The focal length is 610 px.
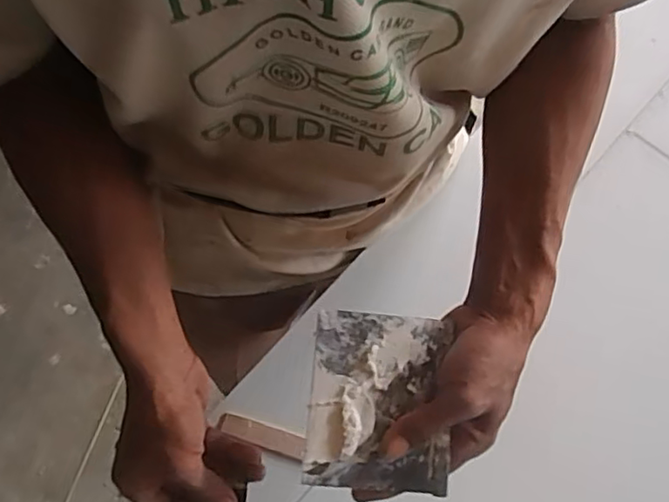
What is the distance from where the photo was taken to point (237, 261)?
1.828 ft

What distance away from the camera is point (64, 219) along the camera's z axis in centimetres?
41.6

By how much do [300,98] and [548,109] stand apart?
182mm

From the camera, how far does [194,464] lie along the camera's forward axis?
43.7cm

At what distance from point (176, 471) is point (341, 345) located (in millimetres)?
145

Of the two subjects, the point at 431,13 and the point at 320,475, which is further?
the point at 320,475

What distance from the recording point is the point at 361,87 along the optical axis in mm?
327

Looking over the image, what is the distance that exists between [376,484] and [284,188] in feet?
0.711

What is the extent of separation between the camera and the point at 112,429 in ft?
4.354

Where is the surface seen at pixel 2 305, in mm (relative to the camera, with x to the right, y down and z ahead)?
(-793, 129, 1441)

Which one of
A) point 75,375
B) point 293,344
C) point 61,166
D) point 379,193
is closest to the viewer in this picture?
point 61,166

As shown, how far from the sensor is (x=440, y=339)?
0.442 metres

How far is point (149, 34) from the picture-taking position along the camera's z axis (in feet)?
0.923

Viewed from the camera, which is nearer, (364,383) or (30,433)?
(364,383)

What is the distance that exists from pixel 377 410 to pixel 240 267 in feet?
0.687

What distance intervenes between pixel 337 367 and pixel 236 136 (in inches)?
6.88

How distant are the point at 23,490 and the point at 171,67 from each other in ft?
4.380

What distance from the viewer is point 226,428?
0.556 m

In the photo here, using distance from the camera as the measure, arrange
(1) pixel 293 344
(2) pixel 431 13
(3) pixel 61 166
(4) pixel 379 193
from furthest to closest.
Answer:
1. (1) pixel 293 344
2. (4) pixel 379 193
3. (3) pixel 61 166
4. (2) pixel 431 13

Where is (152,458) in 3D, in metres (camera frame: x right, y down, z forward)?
(-0.128, 0.146, 0.430)

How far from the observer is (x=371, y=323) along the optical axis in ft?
1.436

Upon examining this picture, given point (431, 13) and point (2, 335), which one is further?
point (2, 335)

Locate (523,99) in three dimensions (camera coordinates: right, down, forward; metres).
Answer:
(0.135, -0.108, 0.437)
